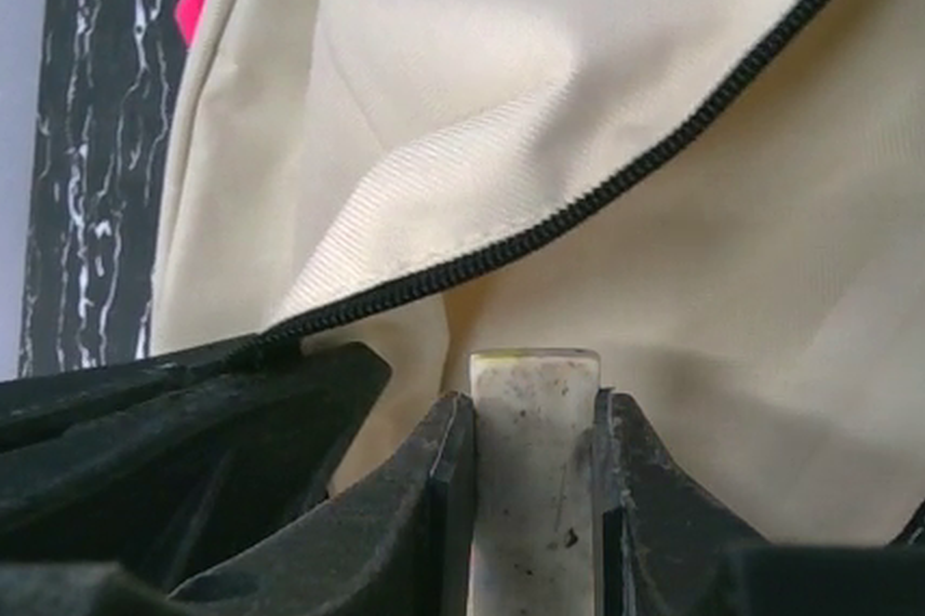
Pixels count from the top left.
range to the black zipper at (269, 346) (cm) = 17.1
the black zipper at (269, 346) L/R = left
